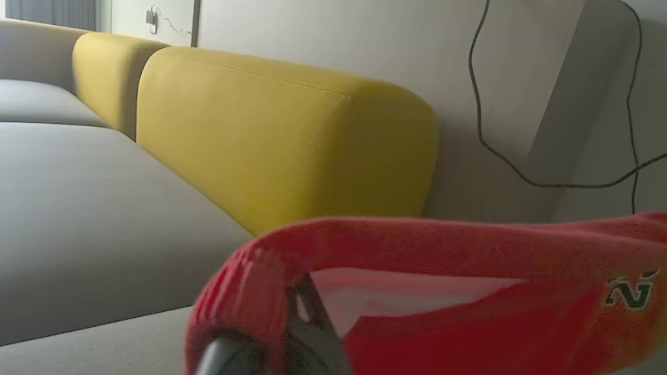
Tell which is farther away: the surface at (x=184, y=111) or the yellow back cushion at (x=279, y=133).
A: the surface at (x=184, y=111)
B: the yellow back cushion at (x=279, y=133)
A

Tell which is farther away: the surface at (x=512, y=74) or the surface at (x=197, y=192).
A: the surface at (x=197, y=192)
B: the surface at (x=512, y=74)
A

how far between the surface at (x=274, y=130) and the yellow back cushion at (x=279, y=133)
Report lengths in cm.
2.1 cm

